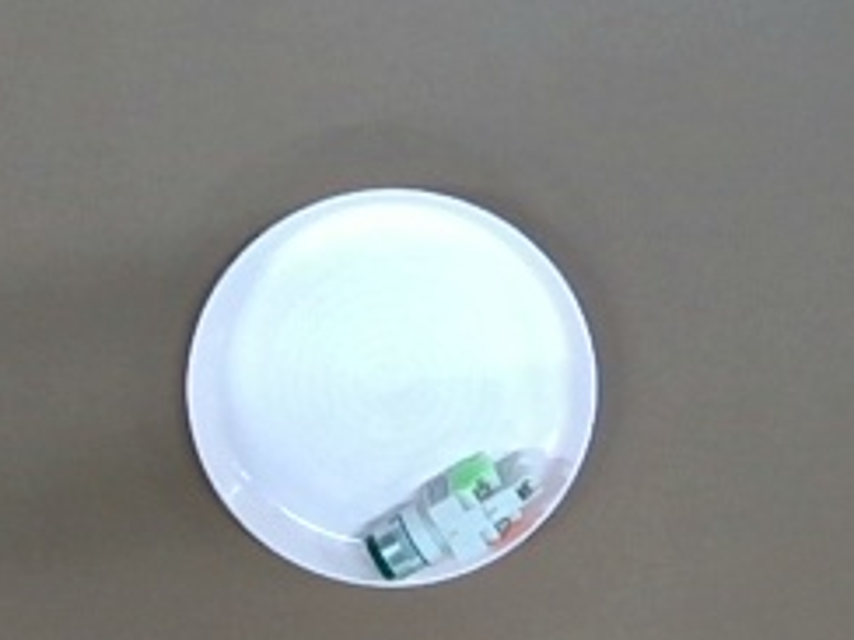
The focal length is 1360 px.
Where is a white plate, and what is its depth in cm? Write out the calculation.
Location: (390, 337)
Edge pixels: (190, 388), (593, 388)
Apparent span = 593 − 190 = 403 px
Actual span ≈ 18.3 cm
Depth = focal length × actual span / apparent span = 1360 × 18.3 / 403 = 61.8 cm
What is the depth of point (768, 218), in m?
0.61
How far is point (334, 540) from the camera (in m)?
0.63
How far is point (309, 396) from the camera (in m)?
0.63
